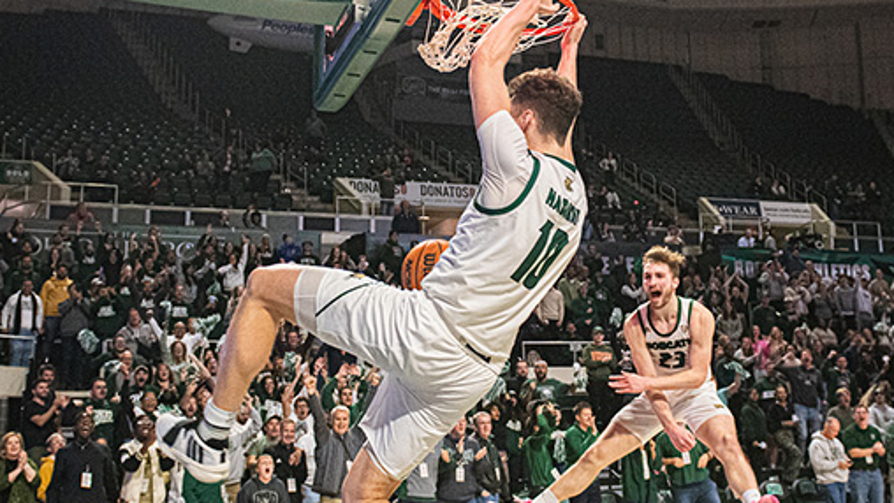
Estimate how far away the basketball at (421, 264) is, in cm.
621.5
